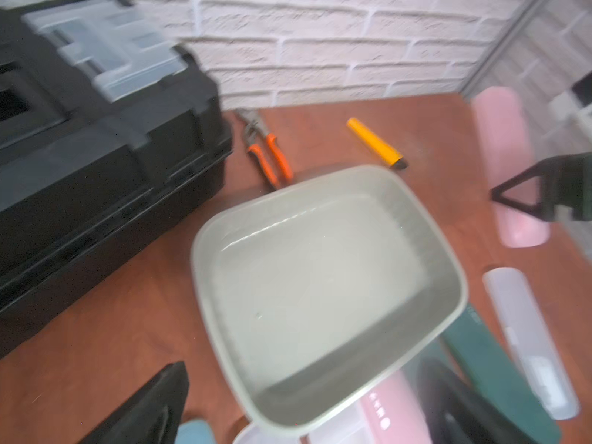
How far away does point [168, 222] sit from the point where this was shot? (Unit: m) In camera coordinates, point [168, 222] has a depth of 0.34 meters.
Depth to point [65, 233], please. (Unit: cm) In camera coordinates, point [65, 233] has a depth of 23 centimeters.
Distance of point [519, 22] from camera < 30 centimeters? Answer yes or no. no
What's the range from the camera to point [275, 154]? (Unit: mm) Relative to the camera, point [275, 154] sits at a depth of 453 millimeters.
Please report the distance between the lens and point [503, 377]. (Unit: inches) The depth of point [503, 377] is 14 inches.
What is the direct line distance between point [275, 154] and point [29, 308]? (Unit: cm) The straight-line distance between point [275, 154] and point [29, 308] is 36 centimeters.
